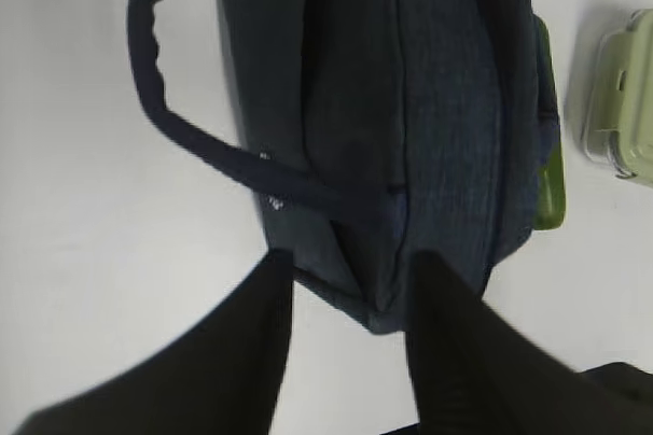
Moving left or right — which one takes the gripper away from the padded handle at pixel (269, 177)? right
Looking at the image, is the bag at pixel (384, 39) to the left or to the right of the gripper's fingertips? right
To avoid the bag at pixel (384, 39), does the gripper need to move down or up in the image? down
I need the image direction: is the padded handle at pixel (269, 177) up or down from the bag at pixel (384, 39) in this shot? down
